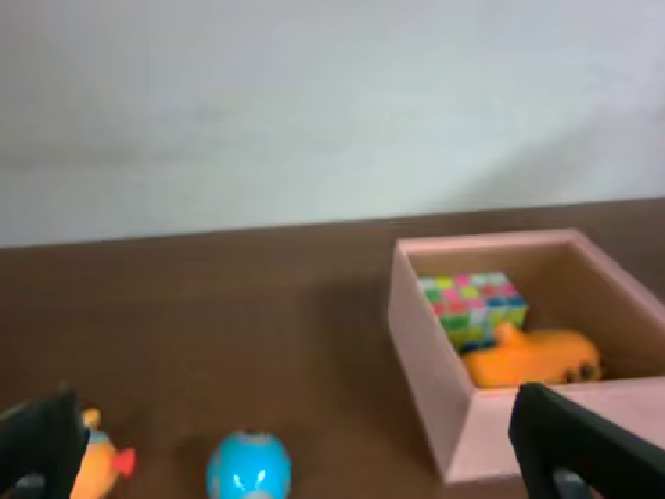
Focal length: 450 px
If this photo were rotated 90 degrees clockwise, would the orange toy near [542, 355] be above or below the ball?
(a) below
(b) above
Answer: a
Numbering them 1 and 2 from the right in this photo, which gets number 1, the ball or the orange toy?
(a) the orange toy
(b) the ball
Answer: a
With y pointing up, when moving the mouse from the orange toy to the ball, is the vertical offset positive or negative?
(a) negative
(b) positive
Answer: a
Cropping away the lower part of the picture bit by bit, which of the orange toy or the ball is the last to remain?
(a) the ball
(b) the orange toy
Answer: b
